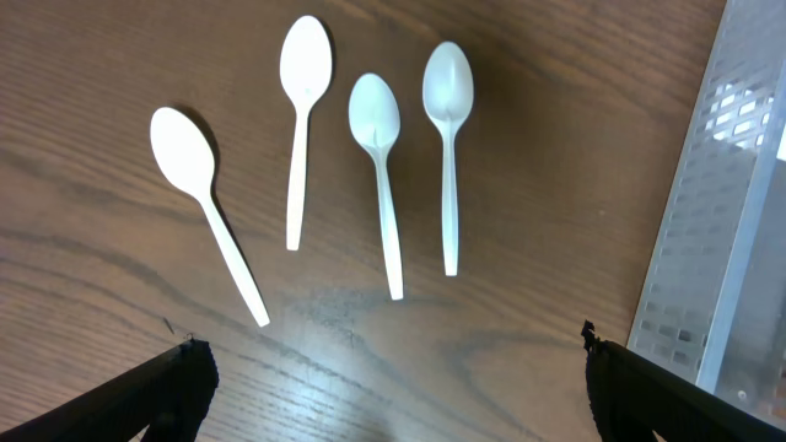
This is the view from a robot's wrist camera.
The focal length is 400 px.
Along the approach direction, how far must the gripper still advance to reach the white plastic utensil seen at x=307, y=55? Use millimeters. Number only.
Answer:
244
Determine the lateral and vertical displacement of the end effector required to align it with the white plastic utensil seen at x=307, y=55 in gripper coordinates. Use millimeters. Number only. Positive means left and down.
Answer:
+65, -53
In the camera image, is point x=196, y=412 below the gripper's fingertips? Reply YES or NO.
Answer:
YES
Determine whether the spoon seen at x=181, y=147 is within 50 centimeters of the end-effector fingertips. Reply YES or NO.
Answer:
YES
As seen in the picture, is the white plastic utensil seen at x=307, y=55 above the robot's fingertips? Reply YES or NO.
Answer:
YES
